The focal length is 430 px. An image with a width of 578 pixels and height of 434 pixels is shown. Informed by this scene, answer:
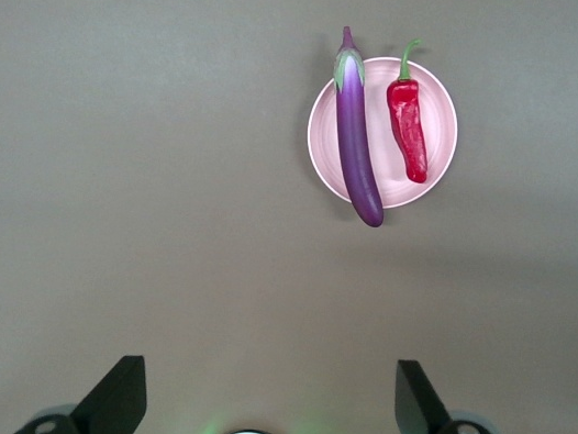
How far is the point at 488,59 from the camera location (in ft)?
1.841

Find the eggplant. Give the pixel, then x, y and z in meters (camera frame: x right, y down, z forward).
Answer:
(358, 142), at (0.088, -0.094, 0.535)

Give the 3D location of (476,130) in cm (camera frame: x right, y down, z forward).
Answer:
(25.9, -12.0, 58.3)

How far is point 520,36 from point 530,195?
0.705ft

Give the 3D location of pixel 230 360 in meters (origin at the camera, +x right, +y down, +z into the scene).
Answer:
(-0.095, 0.233, 0.688)

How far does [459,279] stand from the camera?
0.634 meters

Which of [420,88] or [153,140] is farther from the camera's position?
[153,140]

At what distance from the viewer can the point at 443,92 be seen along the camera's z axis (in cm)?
54.7

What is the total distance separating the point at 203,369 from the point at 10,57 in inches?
21.24

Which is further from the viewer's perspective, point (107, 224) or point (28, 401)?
point (28, 401)

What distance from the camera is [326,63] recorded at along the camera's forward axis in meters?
0.574

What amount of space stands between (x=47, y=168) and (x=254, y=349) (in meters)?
0.415

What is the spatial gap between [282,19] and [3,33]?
38.1 centimetres

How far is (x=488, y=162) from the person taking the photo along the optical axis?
0.592 metres

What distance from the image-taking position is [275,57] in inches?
22.68

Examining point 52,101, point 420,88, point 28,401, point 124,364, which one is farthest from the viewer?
point 28,401

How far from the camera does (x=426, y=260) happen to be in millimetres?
630

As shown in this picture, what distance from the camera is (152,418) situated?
2.375 feet
